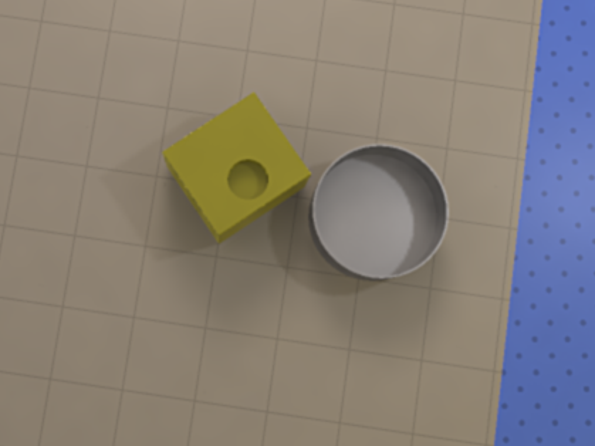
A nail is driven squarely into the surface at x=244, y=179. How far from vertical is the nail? 0°.
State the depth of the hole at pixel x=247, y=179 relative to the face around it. 0.7 centimeters.
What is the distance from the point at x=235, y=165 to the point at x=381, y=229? 10.7 centimeters.
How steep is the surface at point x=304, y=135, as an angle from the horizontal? 0°.
